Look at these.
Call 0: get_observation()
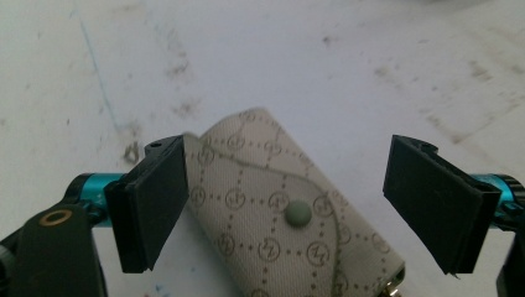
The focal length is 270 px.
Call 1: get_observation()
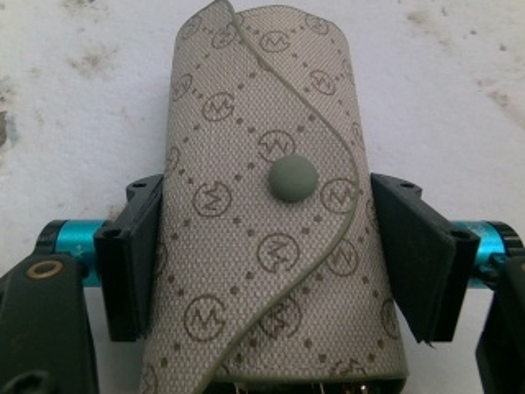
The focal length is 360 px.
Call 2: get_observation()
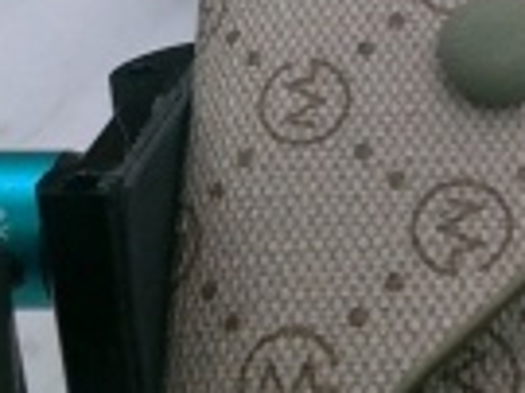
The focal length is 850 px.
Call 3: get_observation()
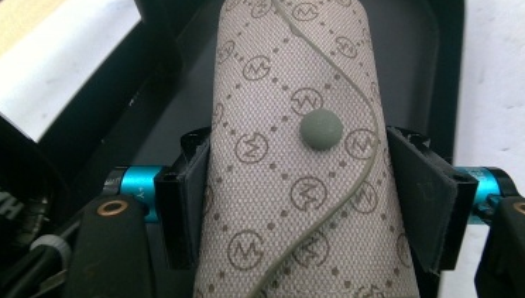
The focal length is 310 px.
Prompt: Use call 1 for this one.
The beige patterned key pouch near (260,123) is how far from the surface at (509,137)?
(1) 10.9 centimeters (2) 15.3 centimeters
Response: (1)

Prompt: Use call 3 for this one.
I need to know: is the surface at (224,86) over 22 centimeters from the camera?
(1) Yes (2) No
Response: (2)

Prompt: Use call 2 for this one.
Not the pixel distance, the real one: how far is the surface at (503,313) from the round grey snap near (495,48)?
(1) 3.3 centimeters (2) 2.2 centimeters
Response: (2)

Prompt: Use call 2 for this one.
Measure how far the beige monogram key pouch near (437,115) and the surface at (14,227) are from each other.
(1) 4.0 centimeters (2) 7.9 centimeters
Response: (1)

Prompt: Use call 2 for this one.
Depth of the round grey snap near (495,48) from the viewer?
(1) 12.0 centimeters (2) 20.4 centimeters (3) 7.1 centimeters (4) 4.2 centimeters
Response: (3)

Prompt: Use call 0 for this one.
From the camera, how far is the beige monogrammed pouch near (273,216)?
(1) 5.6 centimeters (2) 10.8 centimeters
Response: (2)

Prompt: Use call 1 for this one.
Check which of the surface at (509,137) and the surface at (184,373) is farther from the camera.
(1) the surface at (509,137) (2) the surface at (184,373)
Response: (1)

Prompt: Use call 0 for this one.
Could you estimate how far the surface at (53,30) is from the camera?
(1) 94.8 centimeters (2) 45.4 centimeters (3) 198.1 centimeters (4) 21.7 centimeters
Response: (4)

